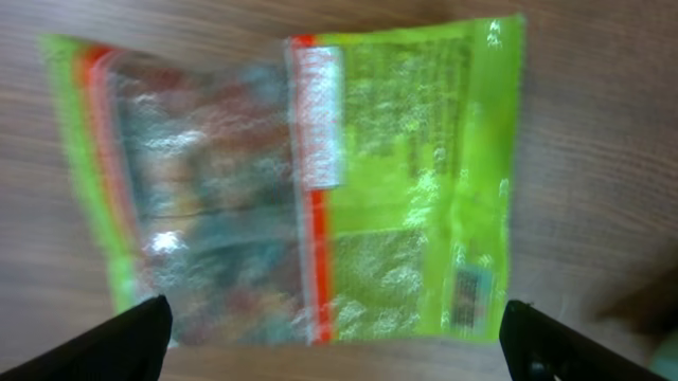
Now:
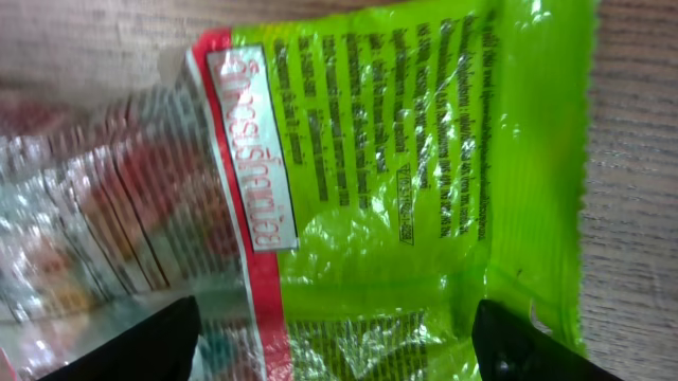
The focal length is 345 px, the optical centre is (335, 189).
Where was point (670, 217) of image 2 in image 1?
[537, 212]
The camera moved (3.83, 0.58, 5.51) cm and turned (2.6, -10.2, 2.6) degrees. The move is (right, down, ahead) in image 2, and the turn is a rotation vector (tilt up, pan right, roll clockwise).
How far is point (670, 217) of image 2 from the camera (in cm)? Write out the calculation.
In image 1: (537, 212)
Lens distortion: small
With the camera's turn undone = (537, 212) rotated by (-2.6, 10.2, -2.6) degrees = (633, 220)
Parallax in x = 633 - 670 = -37 px
Pixels from centre = 633 - 335 = 298 px
Depth = (focal length * move right - pixels from centre * move ahead) / parallax = (345 * 3.83 - 298 * 5.51) / (-37) = (1321.35 - 1641.98) / (-37) = -320.63 / (-37) = 8.7 cm
